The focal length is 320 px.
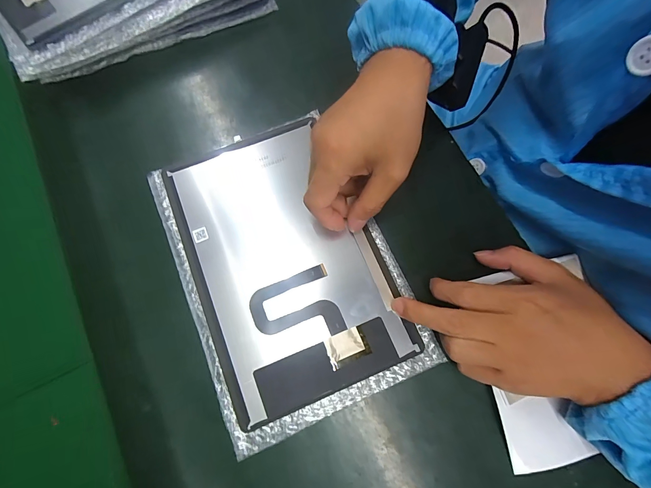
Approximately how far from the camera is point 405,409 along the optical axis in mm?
264

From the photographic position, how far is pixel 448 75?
0.850 ft

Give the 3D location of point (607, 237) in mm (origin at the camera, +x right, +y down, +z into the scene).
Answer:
(202, -4, 231)

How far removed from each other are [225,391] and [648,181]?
329mm

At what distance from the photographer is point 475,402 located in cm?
26.4

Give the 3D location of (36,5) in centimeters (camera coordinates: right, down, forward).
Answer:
(-27.3, -22.6, 30.5)

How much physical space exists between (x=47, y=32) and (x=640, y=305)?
0.55 metres

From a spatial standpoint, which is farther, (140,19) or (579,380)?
(140,19)

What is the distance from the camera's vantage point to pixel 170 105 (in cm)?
34.9

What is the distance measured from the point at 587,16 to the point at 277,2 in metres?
0.31

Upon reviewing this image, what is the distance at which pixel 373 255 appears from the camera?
0.974 feet

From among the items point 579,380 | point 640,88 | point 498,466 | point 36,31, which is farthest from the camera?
point 36,31

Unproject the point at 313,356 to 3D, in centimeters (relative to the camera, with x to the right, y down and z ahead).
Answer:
(-1.0, 9.4, 26.8)

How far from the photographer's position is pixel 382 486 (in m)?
0.26

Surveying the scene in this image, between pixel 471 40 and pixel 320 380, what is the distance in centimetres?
32.3

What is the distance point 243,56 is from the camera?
0.36 meters

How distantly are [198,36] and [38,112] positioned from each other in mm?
182

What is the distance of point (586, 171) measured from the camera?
23.2 cm

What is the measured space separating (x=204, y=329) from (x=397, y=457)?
0.626ft

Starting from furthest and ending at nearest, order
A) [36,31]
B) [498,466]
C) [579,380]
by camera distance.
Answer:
[36,31]
[498,466]
[579,380]

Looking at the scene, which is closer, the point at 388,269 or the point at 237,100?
the point at 388,269

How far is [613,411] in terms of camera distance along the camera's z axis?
218 millimetres
